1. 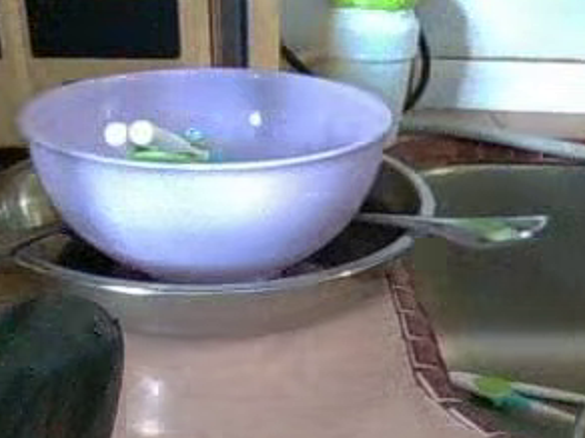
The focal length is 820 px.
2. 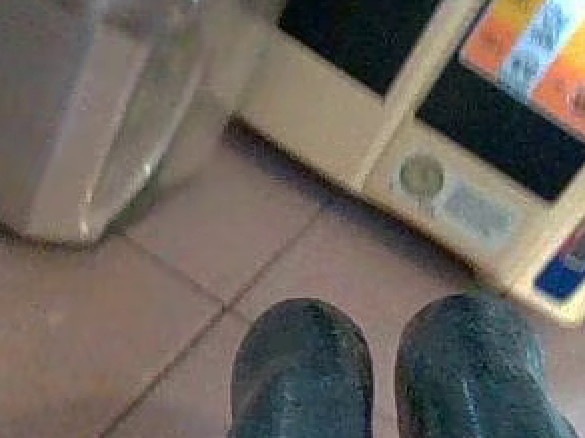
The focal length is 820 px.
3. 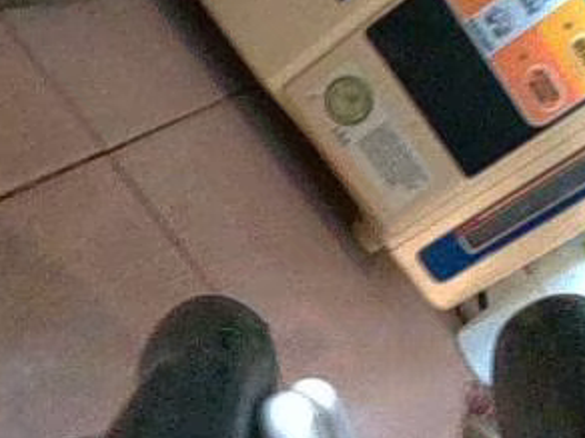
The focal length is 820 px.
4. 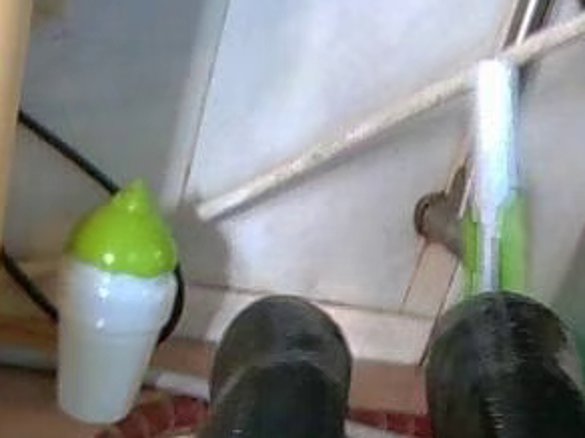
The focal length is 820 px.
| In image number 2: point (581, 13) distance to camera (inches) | 12 |
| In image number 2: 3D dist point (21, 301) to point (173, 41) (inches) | 4 |
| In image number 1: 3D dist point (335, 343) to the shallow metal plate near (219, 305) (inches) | 2 |
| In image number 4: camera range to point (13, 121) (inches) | 11 |
